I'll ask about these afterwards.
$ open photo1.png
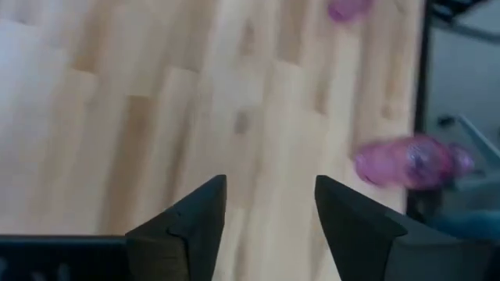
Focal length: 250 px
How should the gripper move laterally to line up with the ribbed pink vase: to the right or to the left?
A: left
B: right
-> B
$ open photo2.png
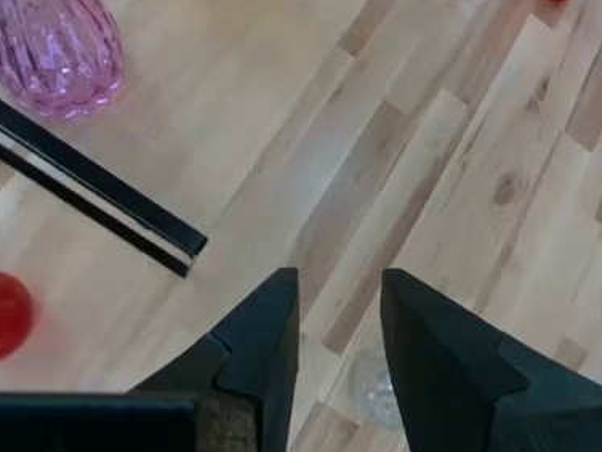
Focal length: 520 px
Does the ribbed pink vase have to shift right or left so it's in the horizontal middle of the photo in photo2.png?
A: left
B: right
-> B
